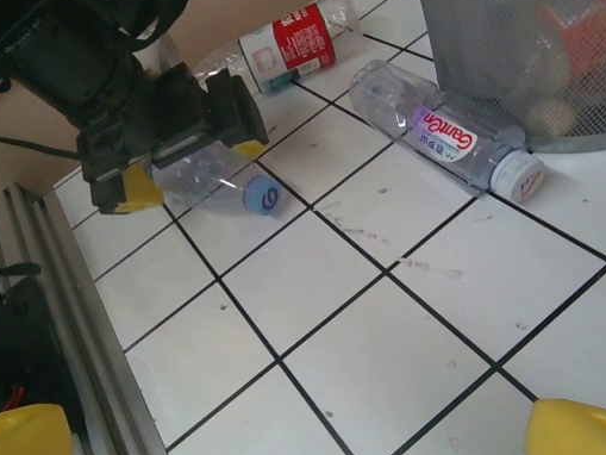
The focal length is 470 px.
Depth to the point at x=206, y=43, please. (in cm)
About 67.8 cm from the camera.
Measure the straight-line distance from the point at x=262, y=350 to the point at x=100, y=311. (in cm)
Estimated: 17.4 cm.
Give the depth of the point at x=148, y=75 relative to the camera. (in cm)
The camera is 31.3 cm from the point at x=148, y=75.
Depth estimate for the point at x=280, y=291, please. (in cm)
Estimated at 36.4 cm.
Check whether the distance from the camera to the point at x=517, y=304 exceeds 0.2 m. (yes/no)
yes
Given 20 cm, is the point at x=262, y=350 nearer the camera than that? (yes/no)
no
